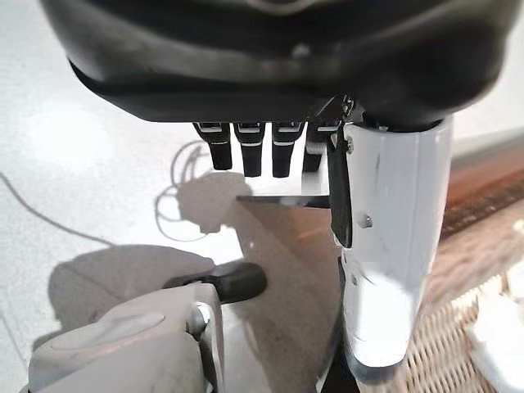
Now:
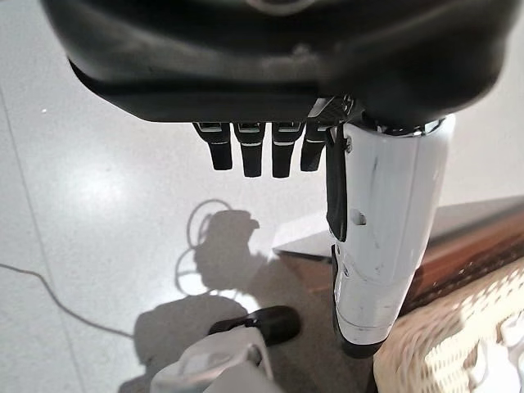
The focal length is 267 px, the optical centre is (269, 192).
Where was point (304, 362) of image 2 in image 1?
[266, 319]
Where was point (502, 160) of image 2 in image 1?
[493, 105]
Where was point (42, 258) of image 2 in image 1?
out of view
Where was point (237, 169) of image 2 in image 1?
hidden
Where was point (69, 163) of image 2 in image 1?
out of view
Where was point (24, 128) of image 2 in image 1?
out of view
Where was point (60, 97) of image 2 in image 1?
out of view
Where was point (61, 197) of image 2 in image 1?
out of view
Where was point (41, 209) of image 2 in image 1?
out of view
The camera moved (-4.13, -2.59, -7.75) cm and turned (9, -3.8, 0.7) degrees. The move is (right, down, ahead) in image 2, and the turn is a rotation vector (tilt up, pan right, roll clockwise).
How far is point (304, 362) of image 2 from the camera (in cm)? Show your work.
Same point in image 1: (266, 319)
Lens distortion: small
Without the rotation = (266, 319) rotated by (-9, 3.8, -0.7) degrees = (286, 375)
Disparity in x = 286 - 304 = -18 px
Pixels from centre = 286 - 269 = 17 px
Depth = (focal length * move right - pixels from centre * move ahead) / disparity = (267 * (-4.13) - 17 * (-7.75)) / (-18) = (-1102.71 - (-131.75)) / (-18) = -970.96 / (-18) = 53.9 cm
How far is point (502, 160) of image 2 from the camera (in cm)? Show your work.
Same point in image 1: (493, 105)
Lens distortion: small
Without the rotation = (493, 105) rotated by (-9, 3.8, -0.7) degrees = (514, 143)
Disparity in y = 143 - 160 = -17 px
Pixels from centre = 143 - 192 = -49 px
Depth = (focal length * move down - pixels from centre * move ahead) / disparity = (267 * (-2.59) - (-49) * (-7.75)) / (-17) = (-691.53 - 379.75) / (-17) = -1071.28 / (-17) = 63.0 cm
